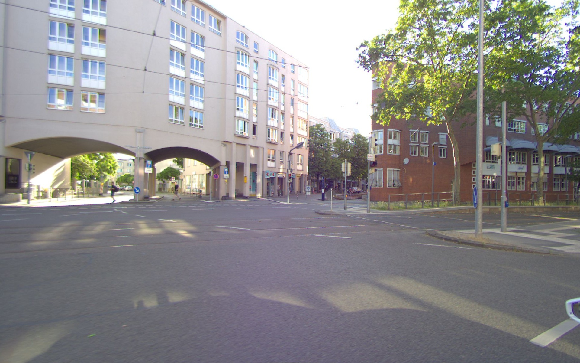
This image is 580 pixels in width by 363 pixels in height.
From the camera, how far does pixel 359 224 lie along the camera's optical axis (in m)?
11.3

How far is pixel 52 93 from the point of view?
2490cm

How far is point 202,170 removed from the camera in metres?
50.1

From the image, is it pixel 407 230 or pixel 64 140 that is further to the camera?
pixel 64 140

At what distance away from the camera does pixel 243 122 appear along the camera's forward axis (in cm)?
3693

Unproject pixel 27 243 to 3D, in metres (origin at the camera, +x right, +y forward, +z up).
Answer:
(-6.09, 6.85, -1.31)

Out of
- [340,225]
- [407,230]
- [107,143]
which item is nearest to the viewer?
[407,230]

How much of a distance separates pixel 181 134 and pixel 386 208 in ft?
71.4

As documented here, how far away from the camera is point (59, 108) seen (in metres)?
25.0

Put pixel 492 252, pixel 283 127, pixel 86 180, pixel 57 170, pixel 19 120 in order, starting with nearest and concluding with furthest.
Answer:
pixel 492 252, pixel 19 120, pixel 57 170, pixel 283 127, pixel 86 180

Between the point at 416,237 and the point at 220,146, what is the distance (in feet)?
96.3

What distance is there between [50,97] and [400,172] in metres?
38.2

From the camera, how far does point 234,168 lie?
141 ft

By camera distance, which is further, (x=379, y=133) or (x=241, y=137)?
(x=379, y=133)

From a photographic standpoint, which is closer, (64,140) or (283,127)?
(64,140)

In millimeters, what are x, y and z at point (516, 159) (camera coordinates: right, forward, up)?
(34636, 46011, 3540)

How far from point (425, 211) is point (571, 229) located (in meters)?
7.70

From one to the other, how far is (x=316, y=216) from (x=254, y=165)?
93.3 feet

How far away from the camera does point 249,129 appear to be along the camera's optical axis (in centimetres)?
3800

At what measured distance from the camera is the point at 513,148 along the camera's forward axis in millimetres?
45909

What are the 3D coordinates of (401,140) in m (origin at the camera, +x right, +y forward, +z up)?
(14.37, 39.12, 5.46)

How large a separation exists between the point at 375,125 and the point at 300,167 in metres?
13.8

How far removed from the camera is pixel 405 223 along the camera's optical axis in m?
11.9
